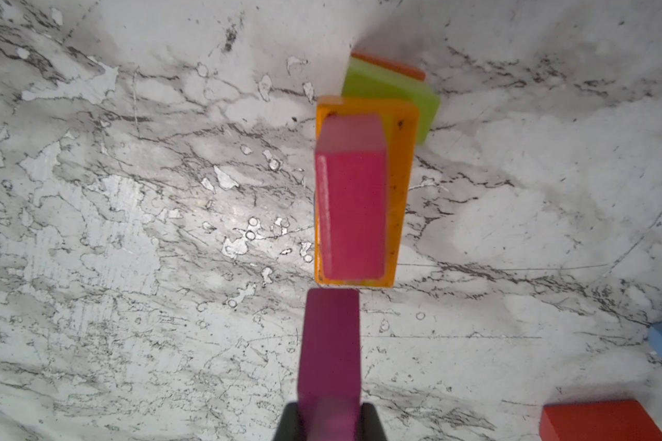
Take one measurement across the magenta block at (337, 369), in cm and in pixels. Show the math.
Real size ≈ 1.5 cm
Edge pixels: (299, 369), (360, 369)
Apparent size = 360 − 299 = 61 px
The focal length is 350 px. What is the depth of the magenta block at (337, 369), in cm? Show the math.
Distance from the camera = focal length × real size / apparent size = 350 × 1.5 / 61 = 8.6 cm
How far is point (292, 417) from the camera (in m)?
0.09
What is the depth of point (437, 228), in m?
0.18
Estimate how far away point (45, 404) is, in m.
0.26
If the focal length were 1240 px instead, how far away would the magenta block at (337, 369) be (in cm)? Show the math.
Distance from the camera = focal length × real size / apparent size = 1240 × 1.5 / 61 = 30.5 cm
